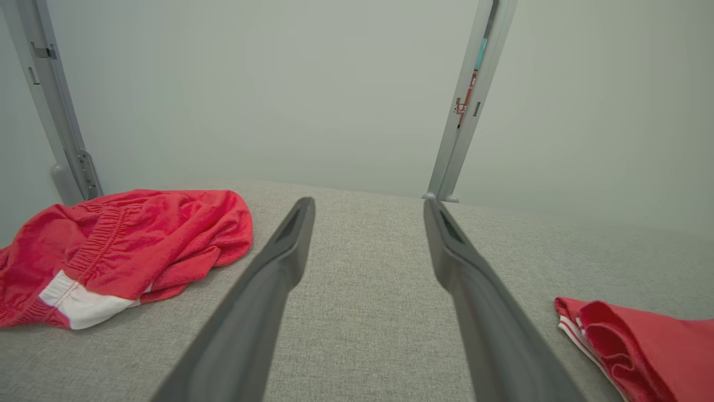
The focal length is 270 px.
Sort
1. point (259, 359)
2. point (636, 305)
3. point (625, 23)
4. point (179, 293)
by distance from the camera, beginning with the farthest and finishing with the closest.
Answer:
point (625, 23)
point (636, 305)
point (179, 293)
point (259, 359)

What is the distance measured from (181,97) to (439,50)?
0.624 metres

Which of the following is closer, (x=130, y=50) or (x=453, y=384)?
(x=453, y=384)

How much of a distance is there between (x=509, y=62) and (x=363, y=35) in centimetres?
33.5

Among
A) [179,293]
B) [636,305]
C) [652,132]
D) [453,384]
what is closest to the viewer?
[453,384]

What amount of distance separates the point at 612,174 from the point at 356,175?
702 mm

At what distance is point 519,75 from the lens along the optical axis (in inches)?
24.41

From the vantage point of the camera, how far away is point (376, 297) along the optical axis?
0.252 meters

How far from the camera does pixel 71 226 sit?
0.235m

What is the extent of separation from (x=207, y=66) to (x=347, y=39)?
33.1 cm

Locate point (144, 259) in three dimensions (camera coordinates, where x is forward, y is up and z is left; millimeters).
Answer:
(220, -55, 175)

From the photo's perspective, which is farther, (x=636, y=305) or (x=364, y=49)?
(x=364, y=49)

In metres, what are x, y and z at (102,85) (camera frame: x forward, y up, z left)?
(0.645, 0.266, 0.627)

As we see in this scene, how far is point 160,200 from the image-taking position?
27.0cm

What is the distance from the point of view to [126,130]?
0.699m

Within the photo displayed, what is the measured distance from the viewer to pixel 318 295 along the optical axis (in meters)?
0.247

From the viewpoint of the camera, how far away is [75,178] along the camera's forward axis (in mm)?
716

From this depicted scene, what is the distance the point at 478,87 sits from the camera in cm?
63.5

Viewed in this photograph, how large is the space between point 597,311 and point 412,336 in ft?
0.512

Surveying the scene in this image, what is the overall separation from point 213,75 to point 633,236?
2.960 feet

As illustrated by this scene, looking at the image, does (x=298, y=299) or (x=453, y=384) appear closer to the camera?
(x=453, y=384)

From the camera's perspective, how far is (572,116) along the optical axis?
2.154ft

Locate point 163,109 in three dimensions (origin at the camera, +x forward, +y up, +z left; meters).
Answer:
(0.672, 0.211, 0.485)
